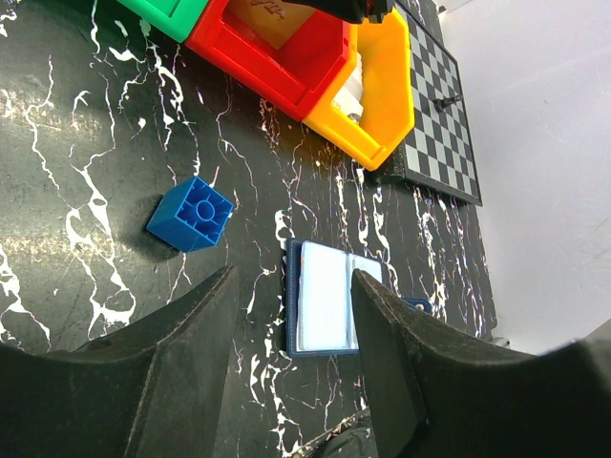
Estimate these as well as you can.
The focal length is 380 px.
### With respect to the gripper, is the small blue block near 189,218 located on the left or on the right?
Options: left | right
left

### distance from fingertips to the orange bin near 369,140?
Options: 82.2 centimetres | 57.4 centimetres | 28.0 centimetres | 40.1 centimetres
28.0 centimetres

### Along the approach axis only, how far from the fingertips to the small blue block near 189,218?
Options: 1.9 centimetres | 7.1 centimetres | 3.7 centimetres
7.1 centimetres

